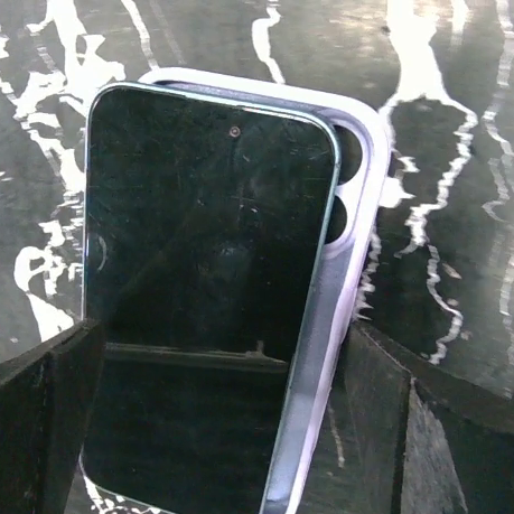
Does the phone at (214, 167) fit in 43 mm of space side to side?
No
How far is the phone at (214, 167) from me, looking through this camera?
Around 121 mm
